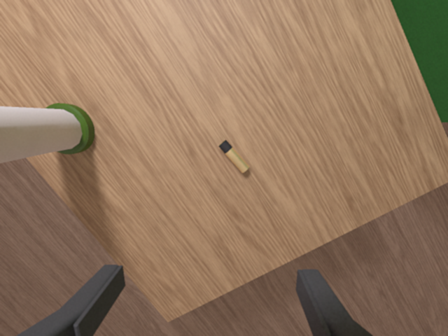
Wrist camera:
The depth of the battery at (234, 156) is 35.8 cm.
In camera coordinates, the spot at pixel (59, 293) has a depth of 147.1 cm.
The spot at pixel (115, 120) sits 37.0 cm from the camera.
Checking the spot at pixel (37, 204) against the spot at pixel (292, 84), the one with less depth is the spot at pixel (292, 84).
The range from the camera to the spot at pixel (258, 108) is 35.4 cm.
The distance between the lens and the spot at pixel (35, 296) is 148.9 cm.
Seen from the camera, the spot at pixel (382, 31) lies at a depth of 31.9 cm.
